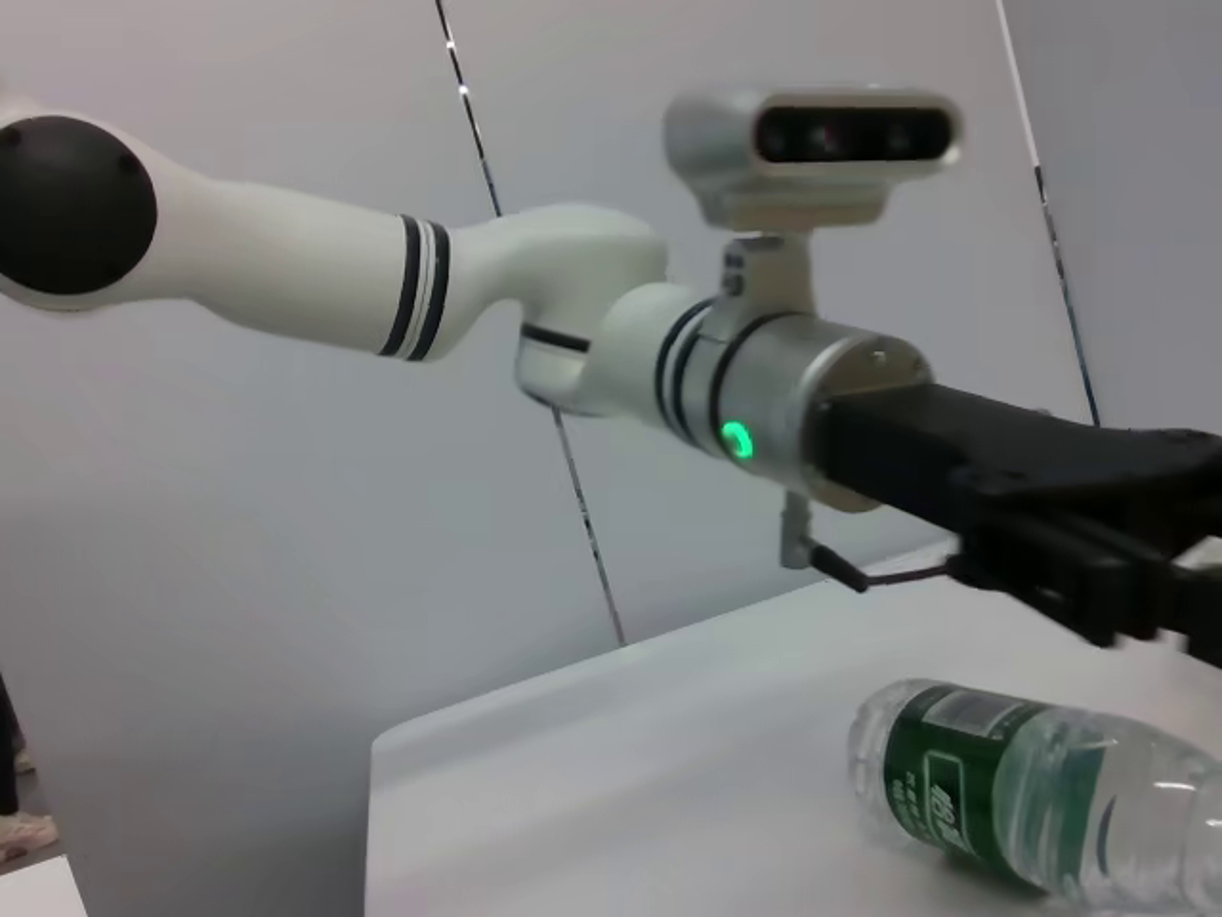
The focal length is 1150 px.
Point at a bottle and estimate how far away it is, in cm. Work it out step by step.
Location: (1083, 803)
Edges: (1024, 879), (1058, 707)
Size in the image = √((1058 − 1024)² + (879 − 707)²) = 175 px
Real size ≈ 5.5 cm
Distance from the camera = focal length × real size / size in the image = 1150 × 5.5 / 175 = 36.1 cm
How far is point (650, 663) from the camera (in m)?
0.782
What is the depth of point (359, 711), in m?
0.828
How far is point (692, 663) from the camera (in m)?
0.757
